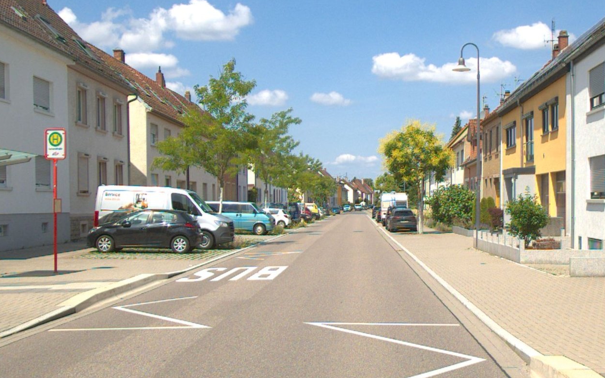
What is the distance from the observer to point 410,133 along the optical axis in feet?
146

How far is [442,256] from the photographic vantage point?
80.0 ft

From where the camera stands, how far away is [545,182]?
3522 centimetres

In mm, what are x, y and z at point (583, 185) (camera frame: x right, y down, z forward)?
(9998, -113, 27143)

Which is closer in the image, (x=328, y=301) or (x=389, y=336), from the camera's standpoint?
(x=389, y=336)

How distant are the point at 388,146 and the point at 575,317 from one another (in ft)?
111

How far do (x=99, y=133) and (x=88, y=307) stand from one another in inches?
1017

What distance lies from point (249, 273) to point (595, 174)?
43.4ft

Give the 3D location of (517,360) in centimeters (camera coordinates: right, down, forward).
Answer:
(224, 172, 801)

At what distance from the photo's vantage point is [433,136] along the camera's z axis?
143 ft

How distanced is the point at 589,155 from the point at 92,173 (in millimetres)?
22040

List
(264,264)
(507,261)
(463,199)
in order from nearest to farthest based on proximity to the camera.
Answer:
(507,261), (264,264), (463,199)

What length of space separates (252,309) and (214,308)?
644 mm

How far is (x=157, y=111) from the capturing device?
48.3 m

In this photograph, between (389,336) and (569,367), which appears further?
(389,336)

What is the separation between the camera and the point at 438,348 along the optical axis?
867cm

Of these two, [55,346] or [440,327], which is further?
[440,327]

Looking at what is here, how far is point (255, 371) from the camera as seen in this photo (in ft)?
24.7

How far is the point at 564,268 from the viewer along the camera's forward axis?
18193mm

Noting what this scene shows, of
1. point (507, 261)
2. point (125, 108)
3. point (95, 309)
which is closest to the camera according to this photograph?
point (95, 309)

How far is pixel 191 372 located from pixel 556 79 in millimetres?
26629

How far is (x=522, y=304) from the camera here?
1217 cm

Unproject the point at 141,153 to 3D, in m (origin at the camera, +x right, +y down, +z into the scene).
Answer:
(-9.25, -1.96, 46.17)
